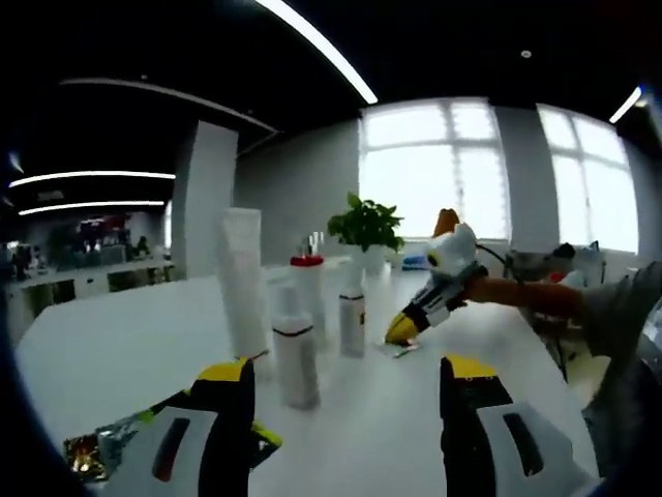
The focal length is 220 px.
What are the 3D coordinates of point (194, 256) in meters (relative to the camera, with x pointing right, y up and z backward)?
(-1.755, 0.061, -2.203)

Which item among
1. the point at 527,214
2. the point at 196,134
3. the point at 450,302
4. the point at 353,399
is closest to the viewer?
the point at 353,399

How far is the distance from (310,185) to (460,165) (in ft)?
6.067

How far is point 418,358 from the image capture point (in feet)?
0.823

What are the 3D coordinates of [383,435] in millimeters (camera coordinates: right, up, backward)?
(33, -138, -132)

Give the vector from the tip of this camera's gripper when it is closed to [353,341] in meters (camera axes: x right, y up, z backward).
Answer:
(0.017, -0.052, -0.146)

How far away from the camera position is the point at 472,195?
191.0 centimetres

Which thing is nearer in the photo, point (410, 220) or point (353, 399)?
point (353, 399)

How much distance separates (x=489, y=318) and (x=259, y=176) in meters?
3.578

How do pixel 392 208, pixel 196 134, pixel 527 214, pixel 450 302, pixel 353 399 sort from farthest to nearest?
pixel 196 134 > pixel 527 214 > pixel 392 208 > pixel 450 302 > pixel 353 399

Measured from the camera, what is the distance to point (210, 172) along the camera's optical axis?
2.245m

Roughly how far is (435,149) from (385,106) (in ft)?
2.839

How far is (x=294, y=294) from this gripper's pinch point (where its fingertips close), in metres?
0.060

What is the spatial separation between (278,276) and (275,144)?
2.934 meters

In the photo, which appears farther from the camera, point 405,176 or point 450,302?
point 405,176

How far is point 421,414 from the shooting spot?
0.151 m

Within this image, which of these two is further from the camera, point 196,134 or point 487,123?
point 196,134

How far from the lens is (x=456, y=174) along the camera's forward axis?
1957 millimetres

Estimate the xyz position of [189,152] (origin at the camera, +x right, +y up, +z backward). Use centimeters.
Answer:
(-190.0, 135.7, -200.5)

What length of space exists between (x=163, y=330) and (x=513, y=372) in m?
0.544

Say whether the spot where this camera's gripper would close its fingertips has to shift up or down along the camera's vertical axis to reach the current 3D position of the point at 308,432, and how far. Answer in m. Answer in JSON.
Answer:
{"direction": "down", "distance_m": 0.088}

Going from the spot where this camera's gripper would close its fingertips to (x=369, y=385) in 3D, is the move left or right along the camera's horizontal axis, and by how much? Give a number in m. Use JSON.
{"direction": "right", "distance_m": 0.032}

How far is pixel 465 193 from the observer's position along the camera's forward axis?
193.7 cm

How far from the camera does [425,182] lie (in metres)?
2.129

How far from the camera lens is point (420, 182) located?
215.5 centimetres

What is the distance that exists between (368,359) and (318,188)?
8.716 feet

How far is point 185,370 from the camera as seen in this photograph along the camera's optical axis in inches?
7.76
